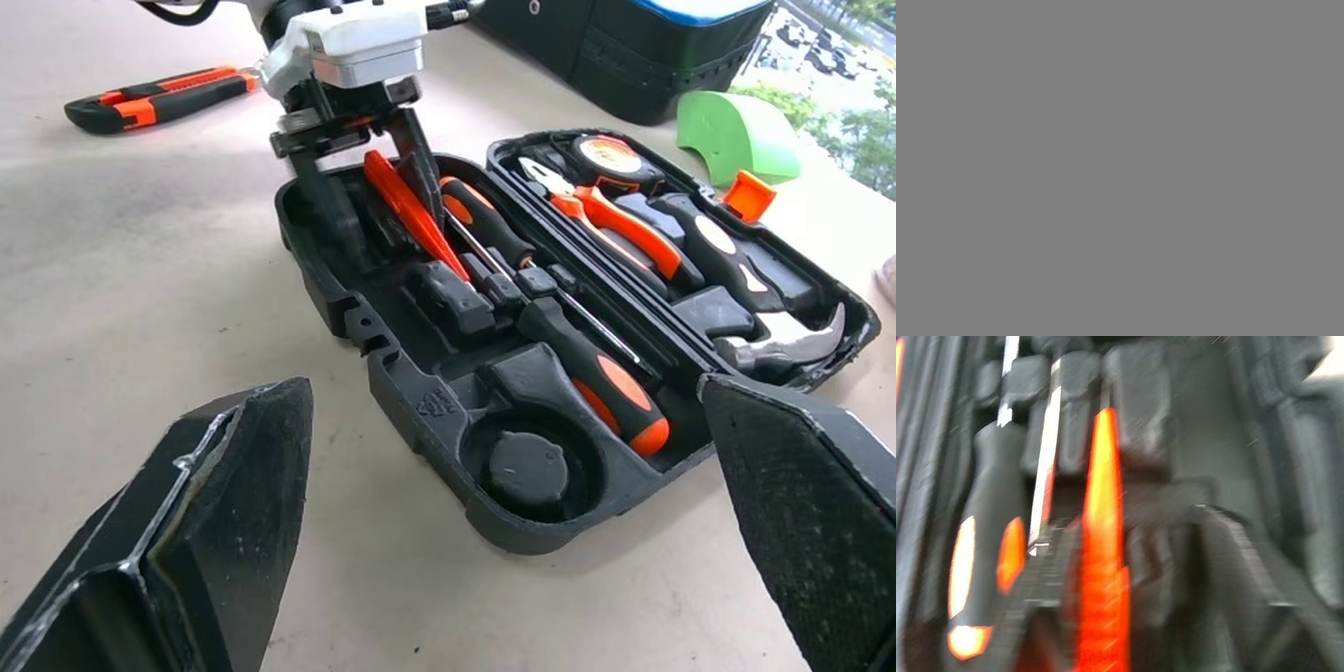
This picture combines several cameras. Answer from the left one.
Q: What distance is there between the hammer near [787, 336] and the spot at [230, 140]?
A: 368 mm.
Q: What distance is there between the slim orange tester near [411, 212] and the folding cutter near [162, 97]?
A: 212 mm.
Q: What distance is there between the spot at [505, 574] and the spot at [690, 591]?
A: 72 mm.
